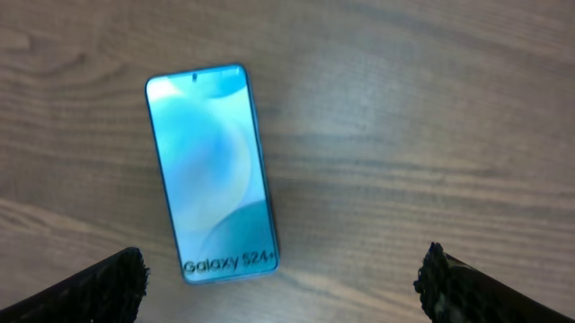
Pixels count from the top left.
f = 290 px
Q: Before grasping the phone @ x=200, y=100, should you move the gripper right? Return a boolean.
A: false
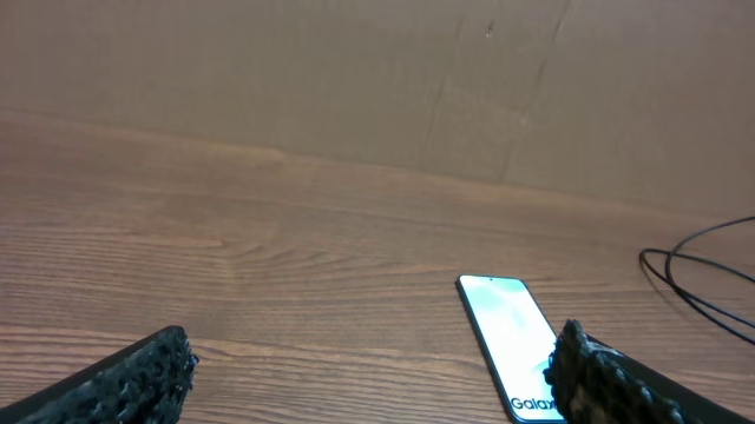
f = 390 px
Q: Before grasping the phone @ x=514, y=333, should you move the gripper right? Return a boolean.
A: true
